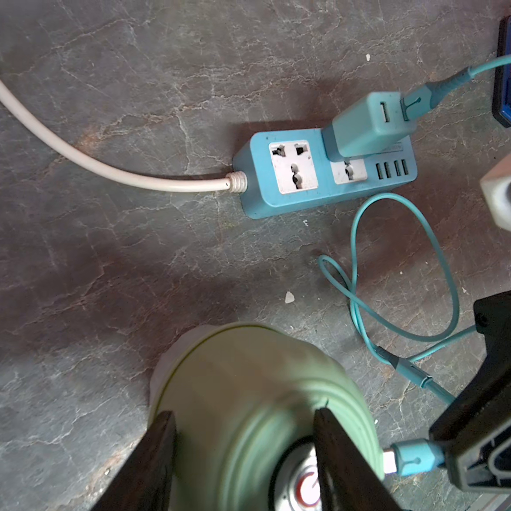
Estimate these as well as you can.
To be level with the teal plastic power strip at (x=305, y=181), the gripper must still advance 14.6 centimetres.
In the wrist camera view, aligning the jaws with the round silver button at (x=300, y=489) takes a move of 1.7 centimetres right and 1.3 centimetres down.
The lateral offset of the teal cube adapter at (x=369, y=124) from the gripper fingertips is 7.6 centimetres right.
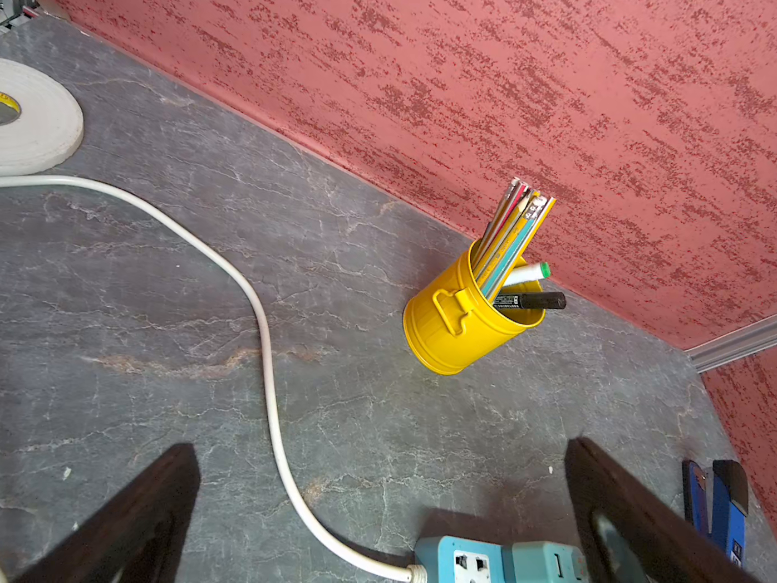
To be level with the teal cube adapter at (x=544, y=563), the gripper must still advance 7.9 centimetres.
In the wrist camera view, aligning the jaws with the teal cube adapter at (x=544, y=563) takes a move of 11.5 centimetres right and 21.9 centimetres down.
